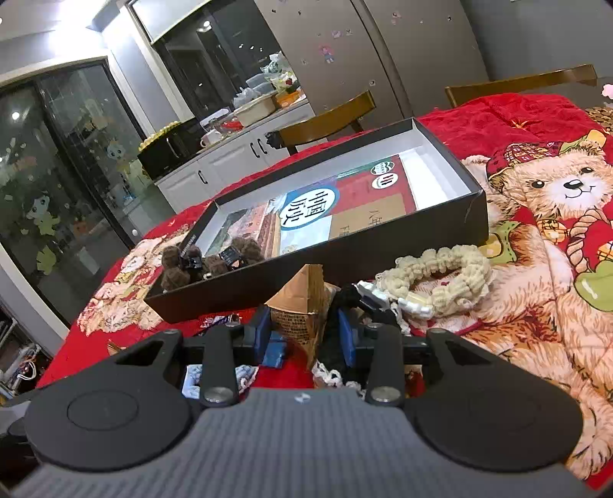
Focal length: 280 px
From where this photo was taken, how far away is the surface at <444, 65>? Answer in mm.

1044

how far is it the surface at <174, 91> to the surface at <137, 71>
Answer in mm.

454

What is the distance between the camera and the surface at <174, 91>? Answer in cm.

199.9

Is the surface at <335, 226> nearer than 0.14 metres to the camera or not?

No

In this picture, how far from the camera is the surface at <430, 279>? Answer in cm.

17.7

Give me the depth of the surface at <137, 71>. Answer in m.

1.863

